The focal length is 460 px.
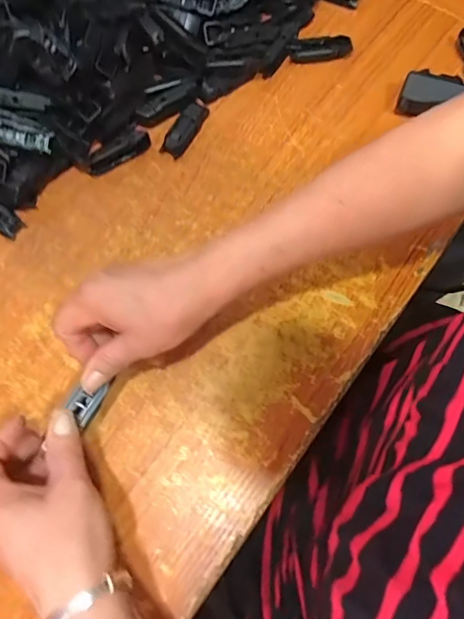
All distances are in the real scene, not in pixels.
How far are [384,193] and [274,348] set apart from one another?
0.528ft

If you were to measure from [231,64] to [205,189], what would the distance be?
0.438ft

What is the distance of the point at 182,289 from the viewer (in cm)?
30.6

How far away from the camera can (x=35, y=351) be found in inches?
15.61

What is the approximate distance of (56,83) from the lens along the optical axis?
0.41 metres

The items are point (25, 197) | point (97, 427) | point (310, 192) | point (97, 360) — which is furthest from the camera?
point (25, 197)

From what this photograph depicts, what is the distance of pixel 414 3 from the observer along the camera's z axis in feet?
1.70

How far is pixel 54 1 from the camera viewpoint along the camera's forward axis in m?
0.43

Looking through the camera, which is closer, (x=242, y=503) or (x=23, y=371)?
(x=242, y=503)

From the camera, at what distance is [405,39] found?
0.50 m

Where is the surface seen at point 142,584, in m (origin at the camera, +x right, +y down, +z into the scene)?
(-0.066, 0.201, 0.338)

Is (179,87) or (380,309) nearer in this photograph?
(380,309)

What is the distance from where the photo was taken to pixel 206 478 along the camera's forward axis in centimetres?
36.1

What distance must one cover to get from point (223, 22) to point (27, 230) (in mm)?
289

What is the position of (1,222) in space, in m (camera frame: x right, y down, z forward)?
(-0.211, -0.080, 0.424)

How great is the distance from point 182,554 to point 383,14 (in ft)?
1.89

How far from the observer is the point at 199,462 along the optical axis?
366 millimetres

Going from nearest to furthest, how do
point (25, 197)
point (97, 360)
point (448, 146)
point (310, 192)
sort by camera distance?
point (448, 146)
point (310, 192)
point (97, 360)
point (25, 197)

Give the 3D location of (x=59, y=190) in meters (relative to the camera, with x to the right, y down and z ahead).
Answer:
(-0.169, -0.116, 0.452)

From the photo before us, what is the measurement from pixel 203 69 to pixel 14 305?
295 mm

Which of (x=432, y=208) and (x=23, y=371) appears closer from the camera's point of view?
(x=432, y=208)

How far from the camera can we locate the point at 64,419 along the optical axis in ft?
1.06

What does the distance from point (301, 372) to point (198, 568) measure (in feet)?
0.55
